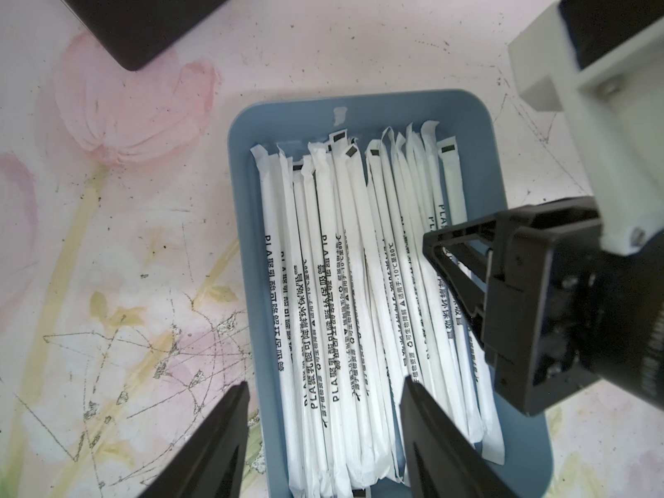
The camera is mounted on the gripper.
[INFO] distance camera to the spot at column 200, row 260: 20.3 cm
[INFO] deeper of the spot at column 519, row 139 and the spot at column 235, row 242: The spot at column 519, row 139
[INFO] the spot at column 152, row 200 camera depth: 20.1 cm
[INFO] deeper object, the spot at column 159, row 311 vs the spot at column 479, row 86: The spot at column 479, row 86
